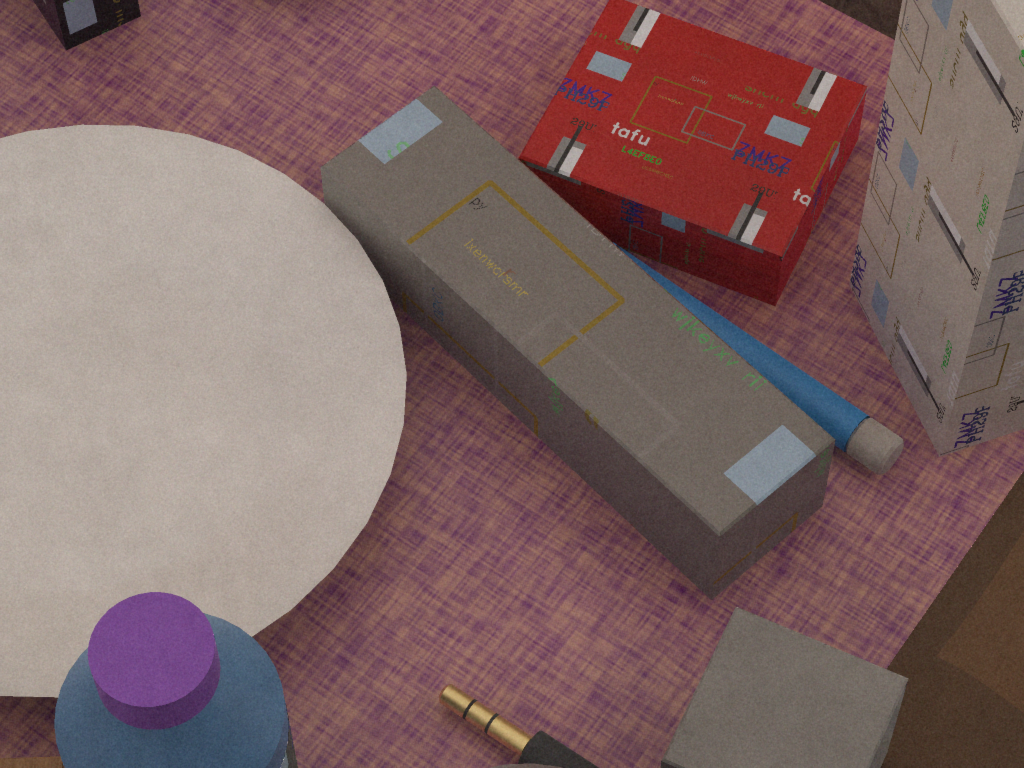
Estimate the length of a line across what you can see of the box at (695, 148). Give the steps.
Physical size ≈ 9.1 cm
Opposite edges: (554, 95), (827, 198)
Size in the image = √((827 − 554)² + (198 − 95)²) = 292 px
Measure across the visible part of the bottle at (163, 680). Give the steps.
Physical size ≈ 5.3 cm
Opposite edges: (64, 680), (279, 680)
Size in the image = 279 − 64 = 215 px
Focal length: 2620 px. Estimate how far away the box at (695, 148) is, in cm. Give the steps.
Depth = focal length × physical size ÷ size in the image = 2620 × 9.1 ÷ 292 = 81.7 cm
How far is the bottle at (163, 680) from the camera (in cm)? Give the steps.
Depth = focal length × physical size ÷ size in the image = 2620 × 5.3 ÷ 215 = 64.6 cm
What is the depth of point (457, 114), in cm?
80.1
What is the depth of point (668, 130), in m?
0.812
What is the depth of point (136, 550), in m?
0.764
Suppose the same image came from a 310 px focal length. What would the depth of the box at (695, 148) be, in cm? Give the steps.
Depth = focal length × physical size ÷ size in the image = 310 × 9.1 ÷ 292 = 9.7 cm
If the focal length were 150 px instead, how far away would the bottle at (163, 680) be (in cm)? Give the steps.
Depth = focal length × physical size ÷ size in the image = 150 × 5.3 ÷ 215 = 3.7 cm
